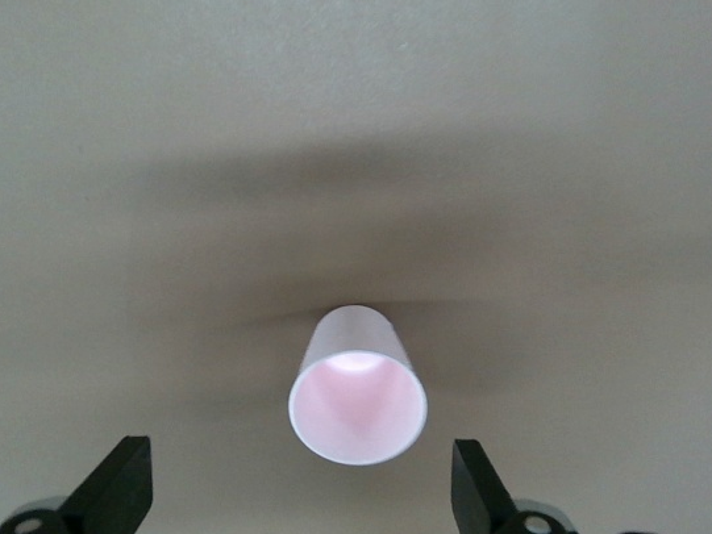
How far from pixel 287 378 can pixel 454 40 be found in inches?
9.86

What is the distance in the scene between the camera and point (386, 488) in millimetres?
409

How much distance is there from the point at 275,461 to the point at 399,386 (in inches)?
5.38

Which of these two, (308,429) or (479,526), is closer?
(479,526)

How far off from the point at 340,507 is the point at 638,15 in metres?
0.401

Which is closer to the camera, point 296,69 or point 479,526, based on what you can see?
point 479,526

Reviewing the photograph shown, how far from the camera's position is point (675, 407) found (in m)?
0.391

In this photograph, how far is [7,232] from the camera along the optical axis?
325 millimetres

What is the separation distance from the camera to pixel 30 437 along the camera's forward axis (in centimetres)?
38.1

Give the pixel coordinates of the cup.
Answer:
(358, 396)

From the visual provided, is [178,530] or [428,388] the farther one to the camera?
[178,530]

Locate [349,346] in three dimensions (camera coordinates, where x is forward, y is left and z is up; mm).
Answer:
(283, 4, -44)

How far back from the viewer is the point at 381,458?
0.297m

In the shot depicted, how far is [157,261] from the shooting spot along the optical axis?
1.103 feet

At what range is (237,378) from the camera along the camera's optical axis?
369 millimetres

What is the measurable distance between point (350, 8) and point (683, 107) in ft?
0.694

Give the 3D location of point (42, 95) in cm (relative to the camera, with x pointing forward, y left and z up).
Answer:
(29.7, 19.0, 10.4)

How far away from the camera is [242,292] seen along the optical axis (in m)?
0.346
